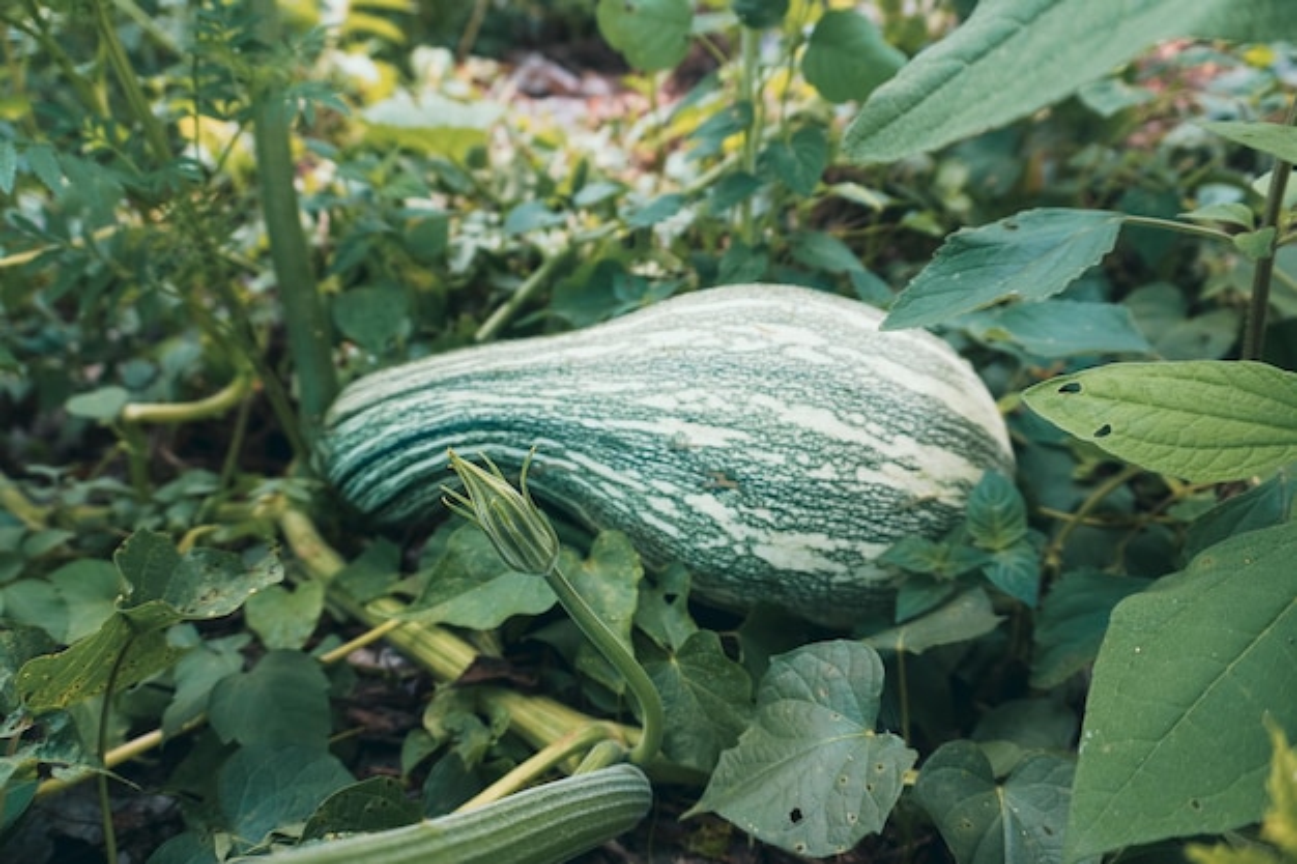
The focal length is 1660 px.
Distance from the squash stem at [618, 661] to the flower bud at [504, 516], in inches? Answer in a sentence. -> A string stretched from the flower bud at [504, 516] to the squash stem at [618, 661] would measure 3 inches.
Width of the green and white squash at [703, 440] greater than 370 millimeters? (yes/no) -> No
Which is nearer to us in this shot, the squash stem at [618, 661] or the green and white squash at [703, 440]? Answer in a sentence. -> Depth-wise, of the squash stem at [618, 661] and the green and white squash at [703, 440], the nearer is the squash stem.
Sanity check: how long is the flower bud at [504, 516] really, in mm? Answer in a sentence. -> End to end, the flower bud at [504, 516] spans about 59 millimeters.
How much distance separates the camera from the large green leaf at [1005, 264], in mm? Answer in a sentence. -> The large green leaf at [1005, 264] sits 697 millimeters from the camera.
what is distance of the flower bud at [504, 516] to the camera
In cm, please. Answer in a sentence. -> Relative to the camera, the flower bud at [504, 516] sits at a depth of 63 centimeters.
